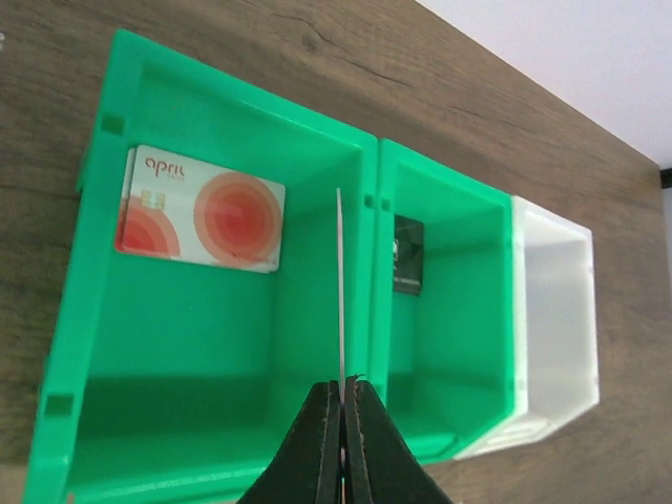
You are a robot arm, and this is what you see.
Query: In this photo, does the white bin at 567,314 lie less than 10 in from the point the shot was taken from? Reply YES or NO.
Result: NO.
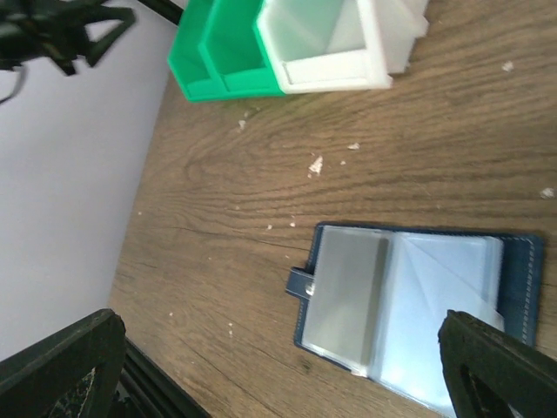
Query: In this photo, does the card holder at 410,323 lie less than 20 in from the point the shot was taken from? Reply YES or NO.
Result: YES.
